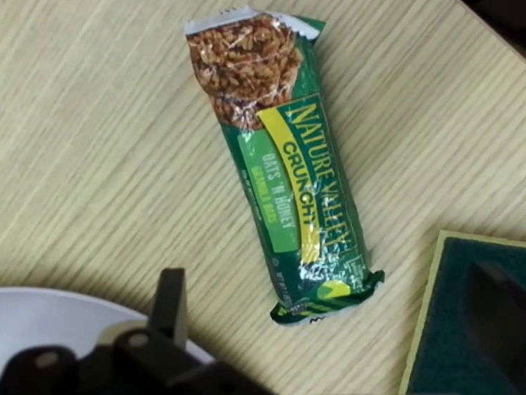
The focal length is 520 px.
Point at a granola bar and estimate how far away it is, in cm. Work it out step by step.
Position in the image: (292, 170)
Opposite edges: (248, 8), (325, 315)
Size in the image = √((325 - 248)² + (315 - 8)²) = 317 px
Real size ≈ 13.1 cm
Depth = focal length · real size / size in the image = 520 · 13.1 / 317 = 21.5 cm
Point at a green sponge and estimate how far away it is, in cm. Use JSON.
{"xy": [443, 319], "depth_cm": 22.9}
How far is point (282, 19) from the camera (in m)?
0.20
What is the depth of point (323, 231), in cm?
21.6
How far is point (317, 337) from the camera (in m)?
0.26
